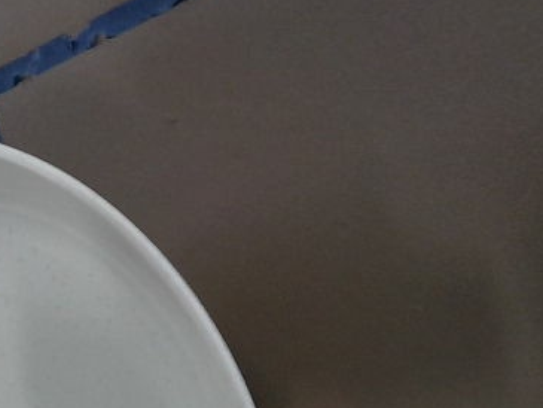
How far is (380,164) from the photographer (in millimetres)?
214

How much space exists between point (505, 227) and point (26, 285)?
14.4cm

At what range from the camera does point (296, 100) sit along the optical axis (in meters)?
0.223

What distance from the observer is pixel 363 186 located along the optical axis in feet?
0.710

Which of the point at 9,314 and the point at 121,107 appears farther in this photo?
the point at 121,107

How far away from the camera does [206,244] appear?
23.5 centimetres

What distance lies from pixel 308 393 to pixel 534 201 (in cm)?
9.1

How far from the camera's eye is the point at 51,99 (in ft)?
0.843

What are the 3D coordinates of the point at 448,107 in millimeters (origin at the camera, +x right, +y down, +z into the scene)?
(52, -28, 206)

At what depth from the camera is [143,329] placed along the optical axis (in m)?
0.201

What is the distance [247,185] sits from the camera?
0.230 meters

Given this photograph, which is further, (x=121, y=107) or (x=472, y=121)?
(x=121, y=107)

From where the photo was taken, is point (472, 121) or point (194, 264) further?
point (194, 264)

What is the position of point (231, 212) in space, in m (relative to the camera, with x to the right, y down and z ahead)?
(-0.014, 0.003, 0.232)

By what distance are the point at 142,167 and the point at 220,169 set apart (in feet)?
0.102

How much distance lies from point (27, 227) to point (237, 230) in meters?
0.068

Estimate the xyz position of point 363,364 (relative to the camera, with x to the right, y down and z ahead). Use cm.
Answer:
(2.9, 5.0, 21.8)

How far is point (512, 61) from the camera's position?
19.9 centimetres

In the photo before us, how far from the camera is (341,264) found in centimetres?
22.0

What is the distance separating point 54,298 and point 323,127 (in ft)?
0.327

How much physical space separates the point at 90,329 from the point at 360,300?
0.084m
